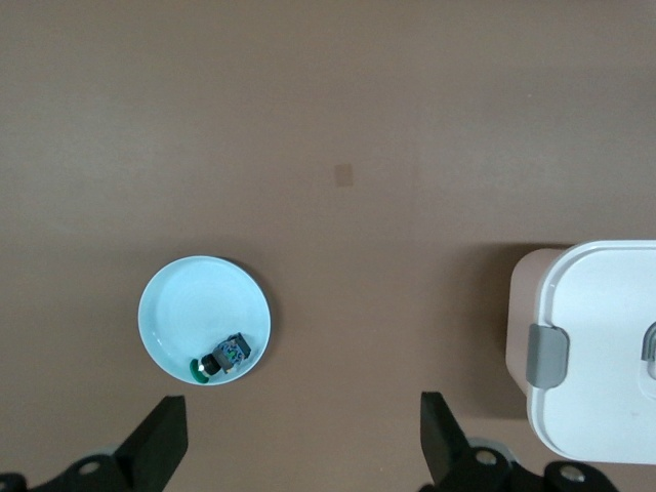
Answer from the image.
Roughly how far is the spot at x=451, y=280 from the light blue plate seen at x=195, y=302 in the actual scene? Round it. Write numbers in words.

thirty-six centimetres

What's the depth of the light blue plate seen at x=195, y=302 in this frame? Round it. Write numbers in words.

fifty-six centimetres

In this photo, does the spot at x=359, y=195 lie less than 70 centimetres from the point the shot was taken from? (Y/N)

Y

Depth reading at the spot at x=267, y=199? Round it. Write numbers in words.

fifty-four centimetres

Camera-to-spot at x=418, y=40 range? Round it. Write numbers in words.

fifty-one centimetres

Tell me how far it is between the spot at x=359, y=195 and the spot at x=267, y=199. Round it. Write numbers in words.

thirteen centimetres

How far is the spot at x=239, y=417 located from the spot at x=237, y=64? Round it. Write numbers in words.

fifty centimetres

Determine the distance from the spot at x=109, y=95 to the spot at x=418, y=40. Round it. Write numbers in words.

forty-two centimetres

